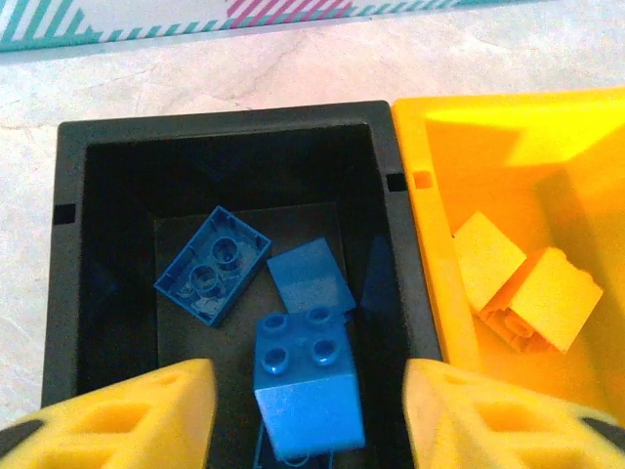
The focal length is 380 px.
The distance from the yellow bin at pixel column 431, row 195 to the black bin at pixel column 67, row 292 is 12.3 centimetres.
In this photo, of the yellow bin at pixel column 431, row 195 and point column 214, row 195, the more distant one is point column 214, row 195.
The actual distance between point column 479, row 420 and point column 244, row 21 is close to 27.5 centimetres.
